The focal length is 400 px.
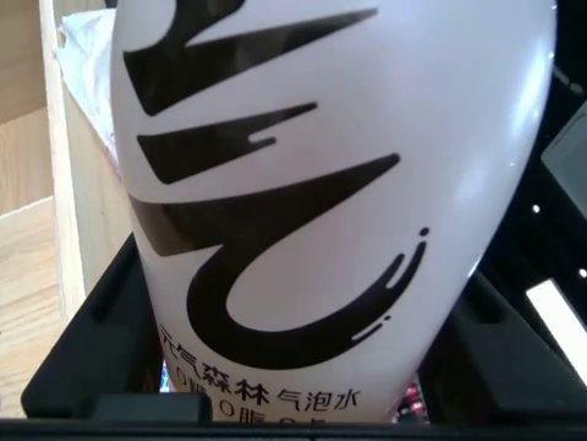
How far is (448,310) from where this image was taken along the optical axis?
0.080 meters

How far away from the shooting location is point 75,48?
459mm

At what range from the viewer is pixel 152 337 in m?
0.080

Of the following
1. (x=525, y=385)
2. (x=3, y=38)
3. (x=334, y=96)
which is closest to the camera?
(x=334, y=96)

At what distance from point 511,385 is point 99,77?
537 mm

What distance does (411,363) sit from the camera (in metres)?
0.082

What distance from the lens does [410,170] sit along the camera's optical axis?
56 millimetres

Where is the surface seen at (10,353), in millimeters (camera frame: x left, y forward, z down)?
(218, 286, 103)

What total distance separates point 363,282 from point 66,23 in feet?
1.804

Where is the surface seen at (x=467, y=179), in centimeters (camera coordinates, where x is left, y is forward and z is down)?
(-2.5, 6.0, -0.6)

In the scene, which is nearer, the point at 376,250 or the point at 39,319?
the point at 376,250

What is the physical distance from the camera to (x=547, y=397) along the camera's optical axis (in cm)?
7.0

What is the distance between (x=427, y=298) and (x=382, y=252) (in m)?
0.016

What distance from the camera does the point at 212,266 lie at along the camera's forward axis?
6.3cm

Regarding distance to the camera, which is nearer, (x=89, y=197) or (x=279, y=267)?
(x=279, y=267)

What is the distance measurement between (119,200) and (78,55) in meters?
0.182

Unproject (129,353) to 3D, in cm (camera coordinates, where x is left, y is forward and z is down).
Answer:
(3.1, 7.2, 2.5)

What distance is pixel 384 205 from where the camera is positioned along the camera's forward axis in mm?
58

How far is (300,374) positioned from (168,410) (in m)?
0.025

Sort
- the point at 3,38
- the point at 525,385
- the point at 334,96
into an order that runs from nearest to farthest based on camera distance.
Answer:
1. the point at 334,96
2. the point at 525,385
3. the point at 3,38

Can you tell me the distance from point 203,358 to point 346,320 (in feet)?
0.094

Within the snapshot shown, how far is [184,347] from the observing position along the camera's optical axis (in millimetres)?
77

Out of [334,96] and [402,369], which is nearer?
[334,96]
